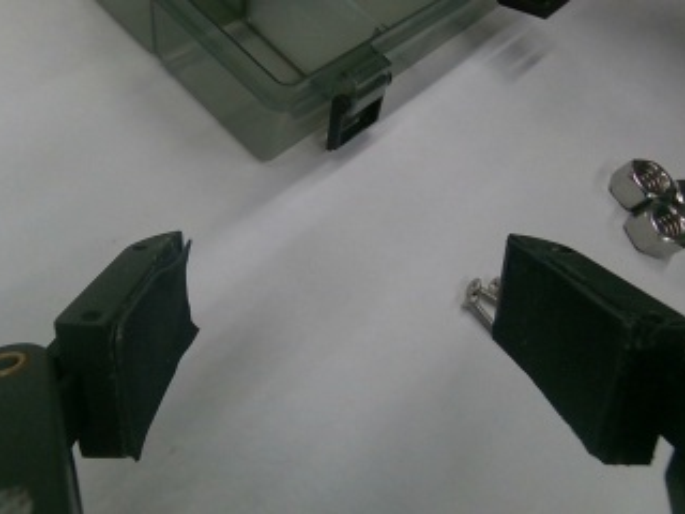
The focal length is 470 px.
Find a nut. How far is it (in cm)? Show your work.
Location: (660, 228)
Endpoints: (640, 251), (679, 211)
Apparent size = √((679 − 640)² + (251 − 211)²) = 56 px
Actual size ≈ 2.2 cm
Distance from the camera = focal length × actual size / apparent size = 470 × 2.2 / 56 = 18.5 cm
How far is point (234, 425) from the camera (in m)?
0.14
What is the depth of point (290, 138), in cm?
16.7
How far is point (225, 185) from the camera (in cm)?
16.7
